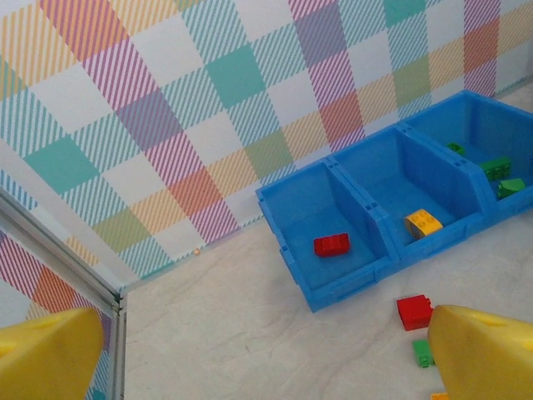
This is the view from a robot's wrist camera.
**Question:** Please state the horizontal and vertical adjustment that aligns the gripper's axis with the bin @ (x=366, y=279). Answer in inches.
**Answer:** Right 6.3 inches, then down 9.9 inches.

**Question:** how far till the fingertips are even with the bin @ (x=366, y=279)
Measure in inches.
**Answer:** 12.8 inches.

